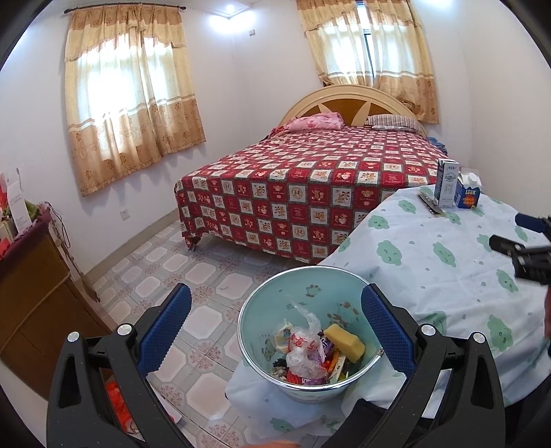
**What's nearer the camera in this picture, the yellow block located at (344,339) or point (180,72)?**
the yellow block located at (344,339)

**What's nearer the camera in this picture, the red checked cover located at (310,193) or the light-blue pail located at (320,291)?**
the light-blue pail

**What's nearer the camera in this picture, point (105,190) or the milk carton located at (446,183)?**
the milk carton located at (446,183)

